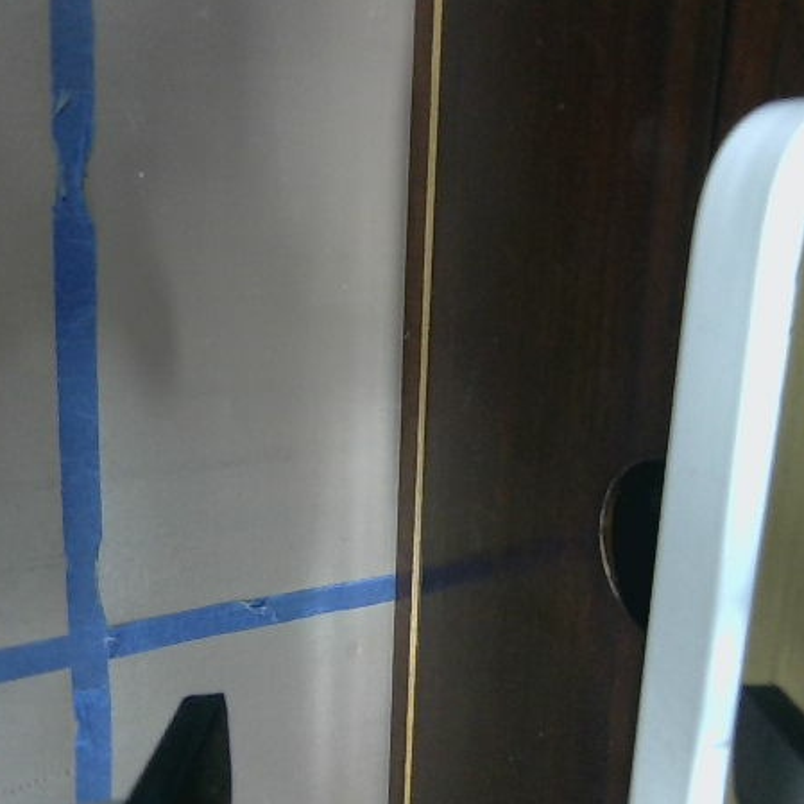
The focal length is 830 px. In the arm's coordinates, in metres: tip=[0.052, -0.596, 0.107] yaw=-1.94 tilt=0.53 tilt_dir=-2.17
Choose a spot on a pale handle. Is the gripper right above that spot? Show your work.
Pale handle: at (729, 480)
Spot straight below the gripper: (270, 526)
Offset right in the image ≈ 0.010 m
Offset up in the image ≈ 0.057 m
Image right, in the arm's axes = (cos(yaw), sin(yaw)) = (cos(-1.94), sin(-1.94)) = (-0.361, -0.933)
Image up, in the arm's axes = (-sin(yaw), cos(yaw)) = (0.933, -0.361)
Move = offset right × image right + offset up × image up = 0.010 × (-0.361, -0.933) + 0.057 × (0.933, -0.361) = (0.050, -0.030) m
Goal = tip + move = (0.052, -0.596) + (0.050, -0.030) = (0.102, -0.626) m
Distance to move = √(0.050² + (-0.030)²) = 0.058 m
Lined up (within 0.02 m)? 0.058 ≥ 0.02, so no
